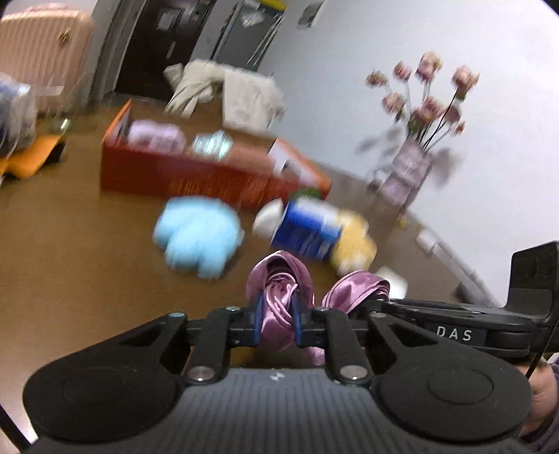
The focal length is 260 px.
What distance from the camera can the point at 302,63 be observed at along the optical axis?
1.788m

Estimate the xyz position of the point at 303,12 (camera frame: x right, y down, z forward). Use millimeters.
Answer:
(239, -2163, 1856)

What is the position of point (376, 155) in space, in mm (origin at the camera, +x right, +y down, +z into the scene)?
(448, -356, 1095)

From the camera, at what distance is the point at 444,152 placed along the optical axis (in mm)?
790

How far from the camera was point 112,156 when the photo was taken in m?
0.236

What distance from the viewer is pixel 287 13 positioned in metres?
2.215

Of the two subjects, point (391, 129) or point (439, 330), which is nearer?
point (439, 330)

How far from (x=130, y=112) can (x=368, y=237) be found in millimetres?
514

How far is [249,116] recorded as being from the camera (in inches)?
45.19

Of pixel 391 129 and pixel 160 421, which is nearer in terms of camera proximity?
pixel 160 421

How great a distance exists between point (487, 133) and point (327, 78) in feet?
3.825

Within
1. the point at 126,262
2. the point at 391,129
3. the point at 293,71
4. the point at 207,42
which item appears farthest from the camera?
the point at 207,42

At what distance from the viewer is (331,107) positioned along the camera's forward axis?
4.674ft

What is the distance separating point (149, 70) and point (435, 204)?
472.8cm

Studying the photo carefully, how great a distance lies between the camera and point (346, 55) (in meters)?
1.326

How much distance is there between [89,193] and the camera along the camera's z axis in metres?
0.249

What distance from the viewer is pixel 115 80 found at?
10.845ft

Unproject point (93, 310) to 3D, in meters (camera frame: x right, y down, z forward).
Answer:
(-0.138, 0.058, 0.153)

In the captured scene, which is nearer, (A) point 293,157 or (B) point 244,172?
(B) point 244,172

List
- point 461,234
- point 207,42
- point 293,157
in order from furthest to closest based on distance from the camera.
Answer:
point 207,42 → point 461,234 → point 293,157

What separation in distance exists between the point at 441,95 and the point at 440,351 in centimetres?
111.9

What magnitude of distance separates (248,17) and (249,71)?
712 mm

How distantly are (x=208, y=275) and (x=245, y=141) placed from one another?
0.371 m
